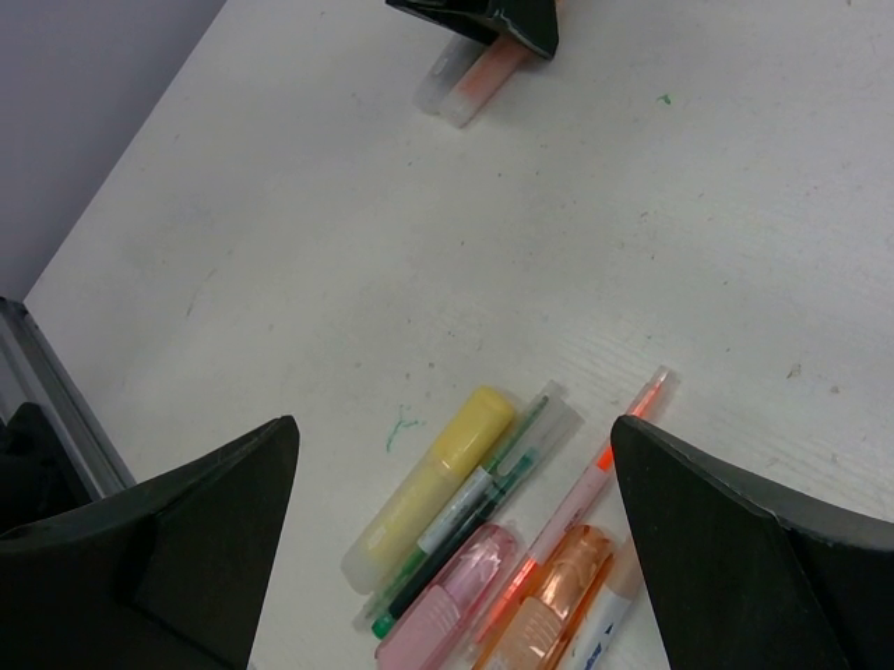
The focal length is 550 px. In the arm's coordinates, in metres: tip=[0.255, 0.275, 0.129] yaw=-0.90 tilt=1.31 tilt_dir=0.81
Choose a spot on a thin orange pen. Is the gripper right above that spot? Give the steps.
Thin orange pen: pixel (594, 468)
Spot straight below the gripper: (578, 474)
Gap right in the image ~ 0.008 m
Gap up in the image ~ 0.002 m
Image right, in the arm's axes = (cos(yaw), sin(yaw)) = (cos(-0.90), sin(-0.90)) = (0.622, -0.783)
Image up, in the arm's axes = (-sin(yaw), cos(yaw)) = (0.783, 0.622)
Move = gap right * image right + gap up * image up = 0.008 * (0.622, -0.783) + 0.002 * (0.783, 0.622) = (0.007, -0.005) m
New position = tip + move = (0.255, 0.275) + (0.007, -0.005) = (0.262, 0.270) m
Length of the move = sqrt(0.007**2 + (-0.005)**2) = 0.009 m
Lined up (within 0.02 m)? 0.009 < 0.02, so yes
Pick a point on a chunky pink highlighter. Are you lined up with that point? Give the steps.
Chunky pink highlighter: pixel (447, 600)
Spot straight below the gripper: (578, 474)
Gap right in the image ~ -0.061 m
Gap up in the image ~ -0.051 m
Image right, in the arm's axes = (cos(yaw), sin(yaw)) = (cos(-0.90), sin(-0.90)) = (0.622, -0.783)
Image up, in the arm's axes = (-sin(yaw), cos(yaw)) = (0.783, 0.622)
Move = gap right * image right + gap up * image up = -0.061 * (0.622, -0.783) + (-0.051) * (0.783, 0.622) = (-0.078, 0.016) m
New position = tip + move = (0.255, 0.275) + (-0.078, 0.016) = (0.177, 0.291) m
Length of the move = sqrt((-0.078)**2 + 0.016**2) = 0.080 m
Lined up (within 0.02 m)? 0.080 >= 0.02, so no
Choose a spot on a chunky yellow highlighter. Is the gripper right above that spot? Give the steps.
Chunky yellow highlighter: pixel (426, 482)
Spot straight below the gripper: (578, 474)
Gap right in the image ~ -0.070 m
Gap up in the image ~ 0.001 m
Image right, in the arm's axes = (cos(yaw), sin(yaw)) = (cos(-0.90), sin(-0.90)) = (0.622, -0.783)
Image up, in the arm's axes = (-sin(yaw), cos(yaw)) = (0.783, 0.622)
Move = gap right * image right + gap up * image up = -0.070 * (0.622, -0.783) + 0.001 * (0.783, 0.622) = (-0.043, 0.055) m
New position = tip + move = (0.255, 0.275) + (-0.043, 0.055) = (0.212, 0.330) m
Length of the move = sqrt((-0.043)**2 + 0.055**2) = 0.070 m
Lined up (within 0.02 m)? 0.070 >= 0.02, so no
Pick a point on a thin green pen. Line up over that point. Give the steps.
Thin green pen: pixel (460, 510)
Spot straight below the gripper: (578, 474)
Gap right in the image ~ -0.057 m
Gap up in the image ~ -0.012 m
Image right, in the arm's axes = (cos(yaw), sin(yaw)) = (cos(-0.90), sin(-0.90)) = (0.622, -0.783)
Image up, in the arm's axes = (-sin(yaw), cos(yaw)) = (0.783, 0.622)
Move = gap right * image right + gap up * image up = -0.057 * (0.622, -0.783) + (-0.012) * (0.783, 0.622) = (-0.045, 0.037) m
New position = tip + move = (0.255, 0.275) + (-0.045, 0.037) = (0.210, 0.312) m
Length of the move = sqrt((-0.045)**2 + 0.037**2) = 0.058 m
Already lined up (within 0.02 m)? 0.058 >= 0.02, so no
